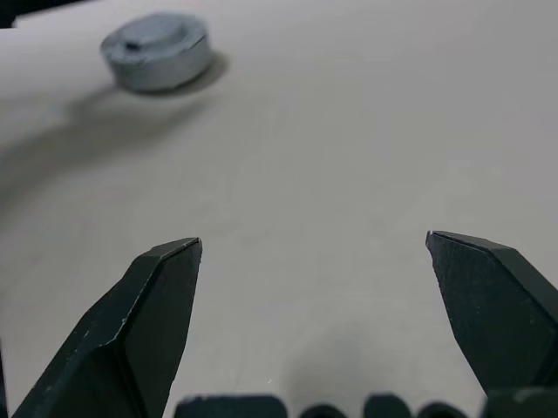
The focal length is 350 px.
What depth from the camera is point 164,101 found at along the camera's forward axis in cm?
28.8

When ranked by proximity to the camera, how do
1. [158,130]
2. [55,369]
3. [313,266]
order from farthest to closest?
1. [158,130]
2. [313,266]
3. [55,369]

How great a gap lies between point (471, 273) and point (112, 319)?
3.10 inches

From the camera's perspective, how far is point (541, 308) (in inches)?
2.44

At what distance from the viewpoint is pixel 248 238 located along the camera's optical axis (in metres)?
0.19

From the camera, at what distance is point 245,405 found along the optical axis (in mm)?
54

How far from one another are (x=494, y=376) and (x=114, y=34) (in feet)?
1.17

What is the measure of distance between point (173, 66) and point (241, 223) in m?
0.17

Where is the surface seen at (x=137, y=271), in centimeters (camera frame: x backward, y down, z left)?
(-7.3, 1.3, 2.9)

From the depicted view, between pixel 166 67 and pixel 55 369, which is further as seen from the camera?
pixel 166 67

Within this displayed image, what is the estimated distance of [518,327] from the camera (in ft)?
0.22

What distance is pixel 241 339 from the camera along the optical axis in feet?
0.46

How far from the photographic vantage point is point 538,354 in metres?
0.06

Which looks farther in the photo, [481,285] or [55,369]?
[481,285]

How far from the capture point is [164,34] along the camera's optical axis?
29.0 cm

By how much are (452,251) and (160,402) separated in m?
0.08

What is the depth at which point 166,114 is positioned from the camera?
10.84 inches

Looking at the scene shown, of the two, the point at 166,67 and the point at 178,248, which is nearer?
the point at 178,248

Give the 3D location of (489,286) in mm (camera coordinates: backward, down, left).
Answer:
(-75, 17, -47)

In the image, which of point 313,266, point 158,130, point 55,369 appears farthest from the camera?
point 158,130

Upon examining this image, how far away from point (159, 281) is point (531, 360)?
73 mm

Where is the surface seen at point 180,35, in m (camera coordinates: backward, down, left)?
(-0.297, -0.151, 0.082)
